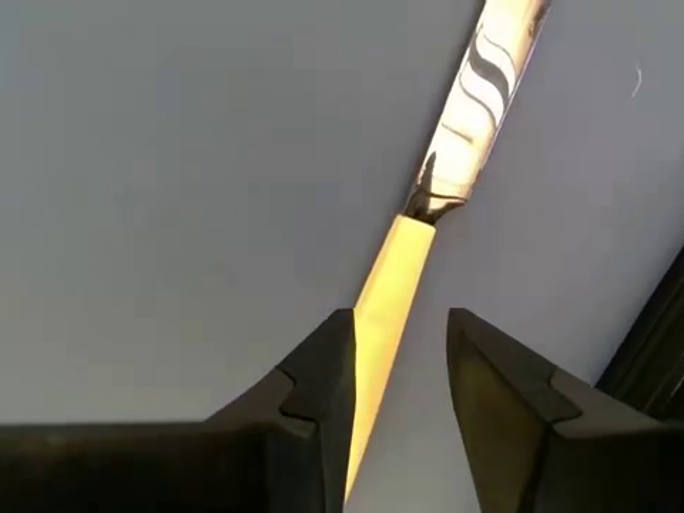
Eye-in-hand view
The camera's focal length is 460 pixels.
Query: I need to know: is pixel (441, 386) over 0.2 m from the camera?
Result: No.
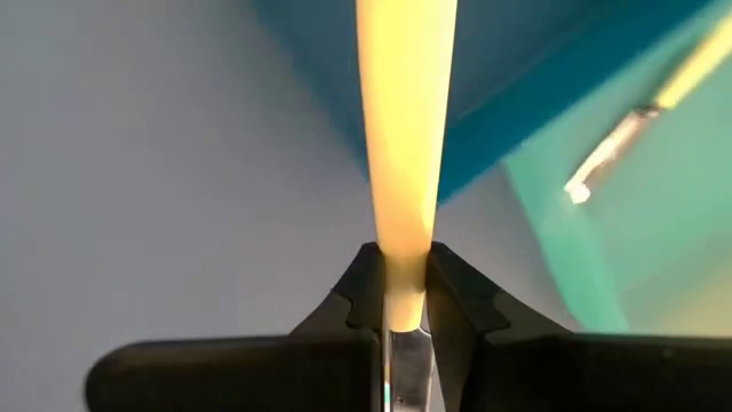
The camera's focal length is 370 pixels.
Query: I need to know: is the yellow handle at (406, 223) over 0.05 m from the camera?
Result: Yes.
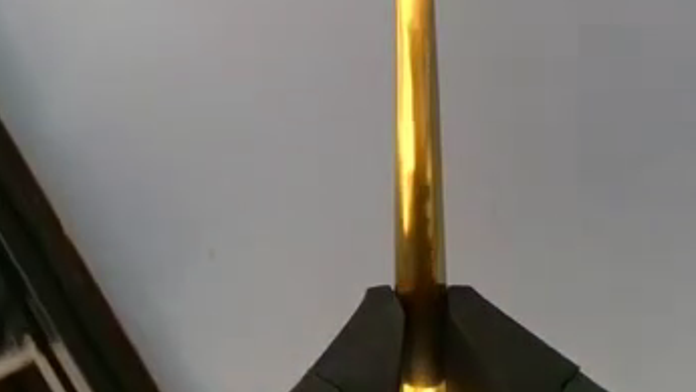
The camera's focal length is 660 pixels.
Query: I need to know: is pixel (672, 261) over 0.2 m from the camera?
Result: No.
